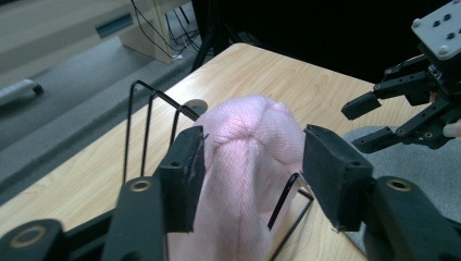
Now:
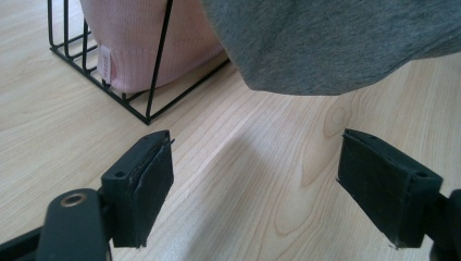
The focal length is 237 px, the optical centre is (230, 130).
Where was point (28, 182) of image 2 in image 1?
out of view
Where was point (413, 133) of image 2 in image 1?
out of view
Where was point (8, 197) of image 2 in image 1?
out of view
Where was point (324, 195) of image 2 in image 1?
out of view
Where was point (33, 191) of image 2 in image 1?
out of view
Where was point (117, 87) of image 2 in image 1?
out of view
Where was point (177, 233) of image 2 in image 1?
out of view
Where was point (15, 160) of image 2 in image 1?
out of view
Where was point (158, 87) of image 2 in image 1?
out of view
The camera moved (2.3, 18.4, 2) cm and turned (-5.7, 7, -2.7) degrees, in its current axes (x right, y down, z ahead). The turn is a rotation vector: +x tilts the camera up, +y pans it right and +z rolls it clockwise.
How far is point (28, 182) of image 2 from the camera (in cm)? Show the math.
In image 1: out of view, so can't triangulate
Depth ~ 17.2 cm
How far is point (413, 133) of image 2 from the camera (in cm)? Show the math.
In image 1: out of view, so can't triangulate
Depth ~ 22.4 cm
